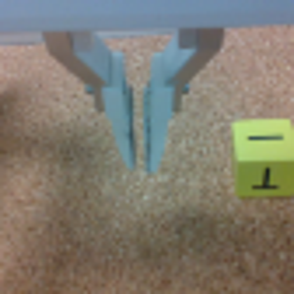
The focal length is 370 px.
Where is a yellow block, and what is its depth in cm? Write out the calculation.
Position in the image: (264, 159)
Endpoints: (262, 120), (262, 194)
Size in pixels = 194 - 120 = 74 px
Physical size: about 4.3 cm
Distance from the camera = focal length * physical size / size in pixels = 370 * 4.3 / 74 = 21.5 cm
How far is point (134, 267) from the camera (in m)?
0.202
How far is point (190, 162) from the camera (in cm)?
24.9
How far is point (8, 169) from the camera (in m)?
0.263
